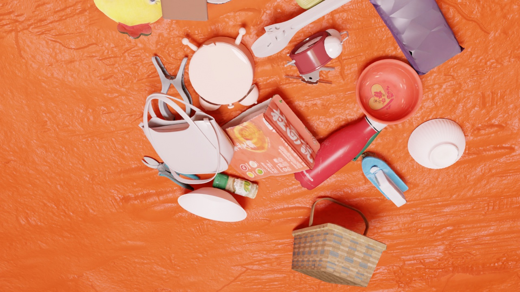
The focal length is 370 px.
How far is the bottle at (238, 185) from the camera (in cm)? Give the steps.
Edges: (213, 179), (257, 192)
Real size across the view ≈ 11.2 cm
Size in the image = √((257 - 213)² + (192 - 179)²) = 46 px
Depth = focal length × real size / size in the image = 370 × 11.2 / 46 = 90.1 cm
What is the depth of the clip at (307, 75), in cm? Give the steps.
Edges: (284, 76), (332, 82)
Real size across the view ≈ 9.7 cm
Size in the image = √((332 - 284)² + (82 - 76)²) = 48 px
Depth = focal length × real size / size in the image = 370 × 9.7 / 48 = 74.8 cm
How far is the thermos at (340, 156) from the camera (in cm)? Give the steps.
Edges: (296, 180), (372, 125)
Real size across the view ≈ 20.6 cm
Size in the image = √((372 - 296)² + (180 - 125)²) = 94 px
Depth = focal length × real size / size in the image = 370 × 20.6 / 94 = 81.1 cm
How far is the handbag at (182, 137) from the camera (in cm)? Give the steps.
Edges: (150, 94), (212, 179)
Real size across the view ≈ 22.6 cm
Size in the image = √((212 - 150)² + (179 - 94)²) = 105 px
Depth = focal length × real size / size in the image = 370 × 22.6 / 105 = 79.6 cm
